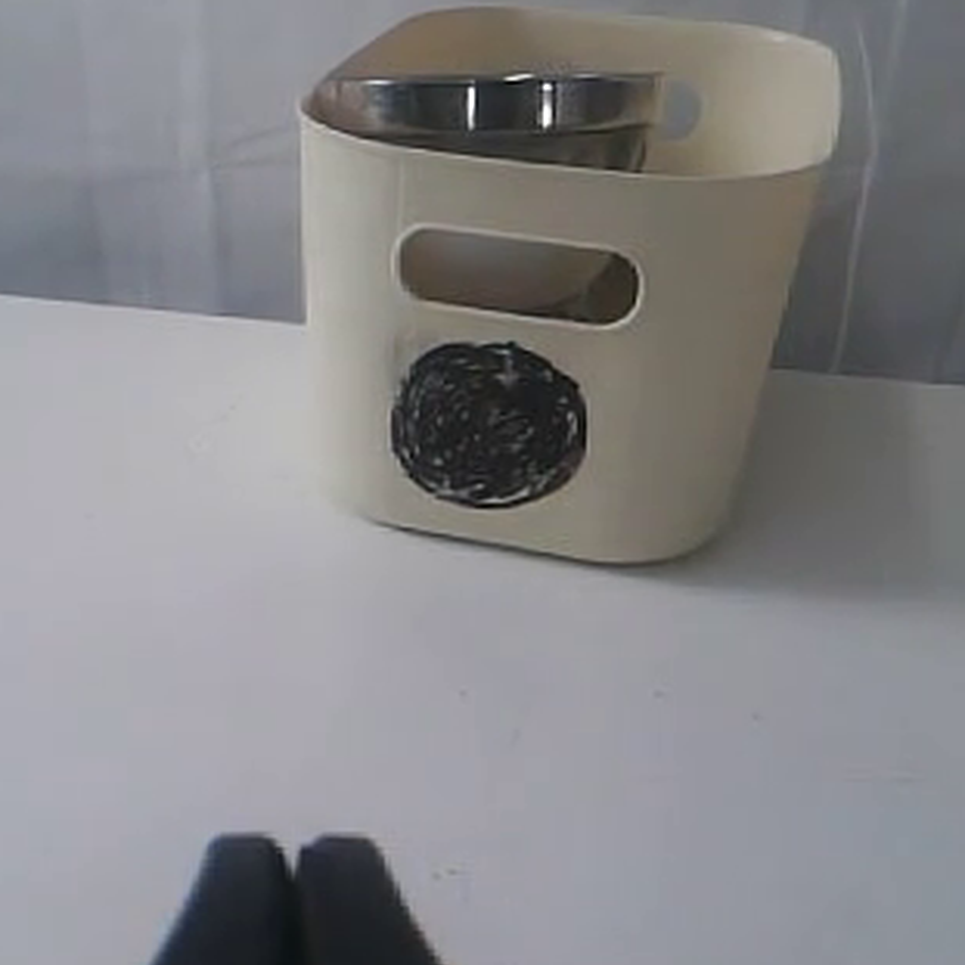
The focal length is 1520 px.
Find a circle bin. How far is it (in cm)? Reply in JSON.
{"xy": [556, 330], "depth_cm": 55.3}
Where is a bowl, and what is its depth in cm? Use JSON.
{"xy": [494, 110], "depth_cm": 69.1}
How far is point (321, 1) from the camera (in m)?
0.798
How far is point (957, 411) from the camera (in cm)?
73.4
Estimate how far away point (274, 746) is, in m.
0.482
